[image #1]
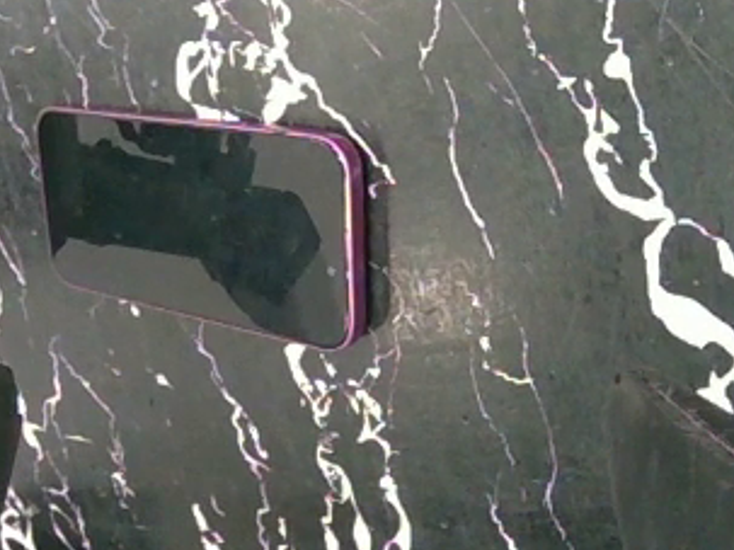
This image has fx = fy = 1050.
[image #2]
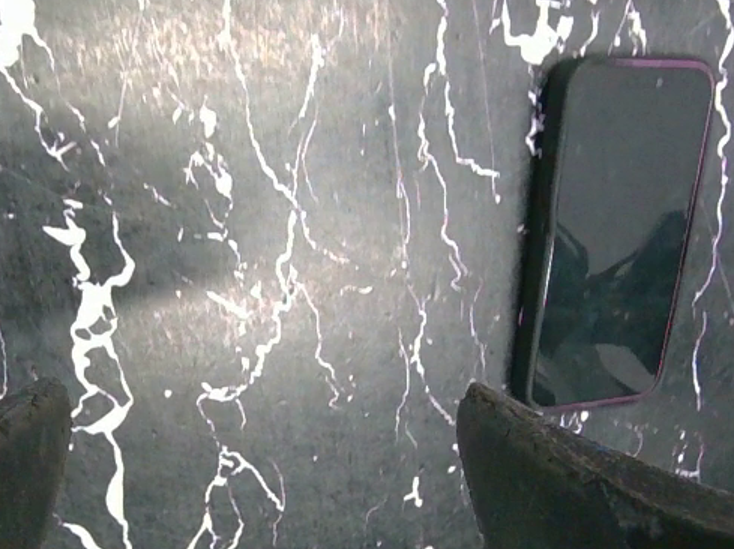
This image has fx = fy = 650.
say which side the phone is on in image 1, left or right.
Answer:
Left.
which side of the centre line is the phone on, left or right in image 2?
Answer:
Right.
